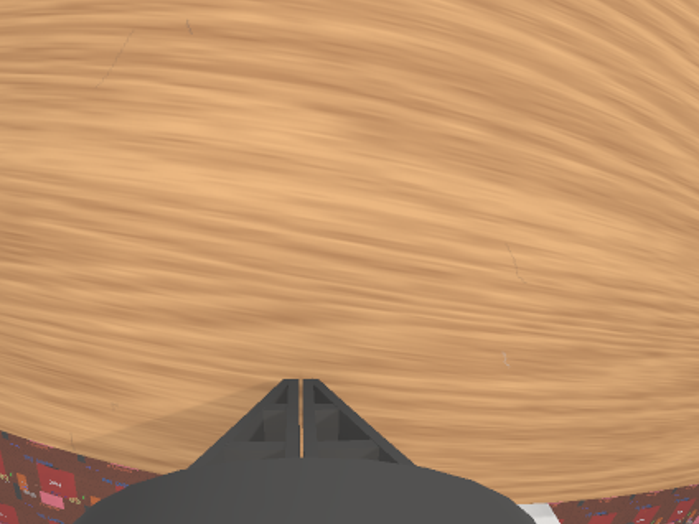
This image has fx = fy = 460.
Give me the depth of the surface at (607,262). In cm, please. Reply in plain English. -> Around 11.0 cm.
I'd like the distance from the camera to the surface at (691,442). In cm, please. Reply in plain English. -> Looks like 13.5 cm.
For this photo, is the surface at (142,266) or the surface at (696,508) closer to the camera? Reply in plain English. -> I'd say the surface at (142,266).
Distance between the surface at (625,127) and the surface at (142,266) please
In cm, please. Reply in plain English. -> 12.4 cm
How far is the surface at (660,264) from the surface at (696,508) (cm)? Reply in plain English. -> It comes to 242.2 cm.
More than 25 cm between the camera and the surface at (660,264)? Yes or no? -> no
